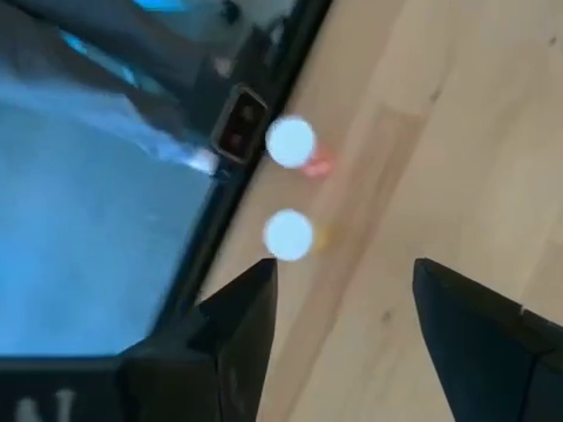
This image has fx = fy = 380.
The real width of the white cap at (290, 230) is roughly 27mm.
